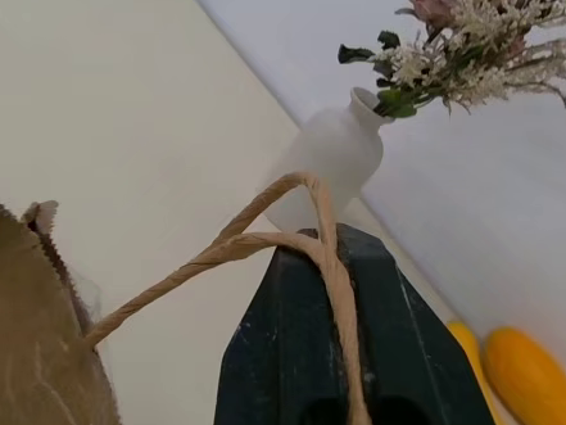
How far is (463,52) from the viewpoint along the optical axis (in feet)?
1.14

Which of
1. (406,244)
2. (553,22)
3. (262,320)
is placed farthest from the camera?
(406,244)

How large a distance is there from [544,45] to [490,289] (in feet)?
0.92

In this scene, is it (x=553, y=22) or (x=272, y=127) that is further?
(x=272, y=127)

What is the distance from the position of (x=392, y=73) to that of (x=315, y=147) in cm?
9.8

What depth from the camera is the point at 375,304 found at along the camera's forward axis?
0.07 m

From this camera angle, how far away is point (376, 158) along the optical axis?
0.46 meters

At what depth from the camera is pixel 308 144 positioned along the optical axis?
0.45m

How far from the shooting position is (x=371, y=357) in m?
0.06

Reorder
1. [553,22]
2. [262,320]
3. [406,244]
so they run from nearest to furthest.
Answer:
[262,320]
[553,22]
[406,244]

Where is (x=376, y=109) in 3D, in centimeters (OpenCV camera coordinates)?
(8.0, -8.8, 43.1)

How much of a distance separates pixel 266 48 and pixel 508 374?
513 millimetres

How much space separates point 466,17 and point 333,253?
304mm

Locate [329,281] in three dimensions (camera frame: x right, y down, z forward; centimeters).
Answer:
(0.6, 1.0, 7.1)

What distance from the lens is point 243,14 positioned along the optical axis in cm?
74.0

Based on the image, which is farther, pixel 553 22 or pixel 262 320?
pixel 553 22

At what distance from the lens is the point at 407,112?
1.398 ft

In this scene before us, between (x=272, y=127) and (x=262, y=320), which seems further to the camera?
(x=272, y=127)

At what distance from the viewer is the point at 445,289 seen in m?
0.57

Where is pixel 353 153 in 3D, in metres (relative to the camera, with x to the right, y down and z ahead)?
(0.061, -0.052, 0.440)

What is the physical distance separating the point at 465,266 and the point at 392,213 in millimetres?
103

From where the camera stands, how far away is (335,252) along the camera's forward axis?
0.08 metres

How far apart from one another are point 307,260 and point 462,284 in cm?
52.6
